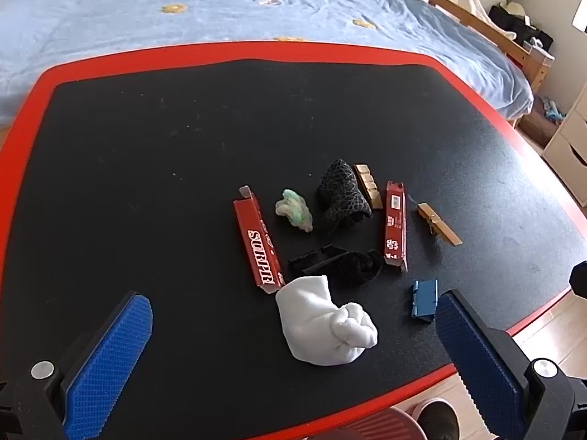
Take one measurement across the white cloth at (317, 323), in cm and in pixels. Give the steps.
True size ≈ 4.6 cm
Edge pixels: (288, 345), (346, 303)
Size in the image = √((346 - 288)² + (345 - 303)²) = 72 px
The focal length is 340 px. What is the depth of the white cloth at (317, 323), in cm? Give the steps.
Depth = focal length × true size / size in the image = 340 × 4.6 / 72 = 21.7 cm
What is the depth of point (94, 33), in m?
0.63
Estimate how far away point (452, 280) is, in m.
0.27
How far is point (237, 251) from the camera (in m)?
0.26
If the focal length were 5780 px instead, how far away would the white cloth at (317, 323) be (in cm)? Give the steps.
Depth = focal length × true size / size in the image = 5780 × 4.6 / 72 = 369.3 cm
